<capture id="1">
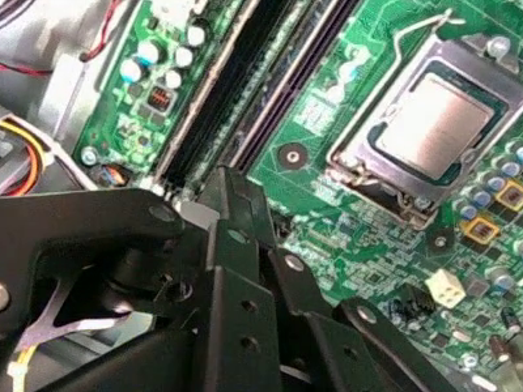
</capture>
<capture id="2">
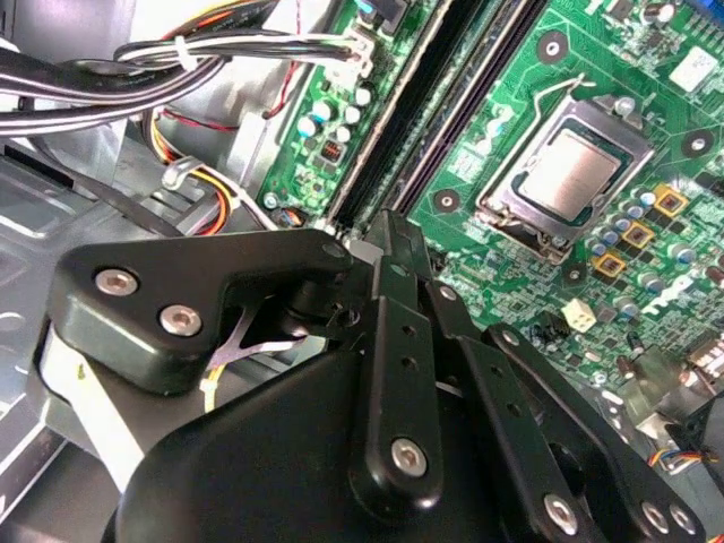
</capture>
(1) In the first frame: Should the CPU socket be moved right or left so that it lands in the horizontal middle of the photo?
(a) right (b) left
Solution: b
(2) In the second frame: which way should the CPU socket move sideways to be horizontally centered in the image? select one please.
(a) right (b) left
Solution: b
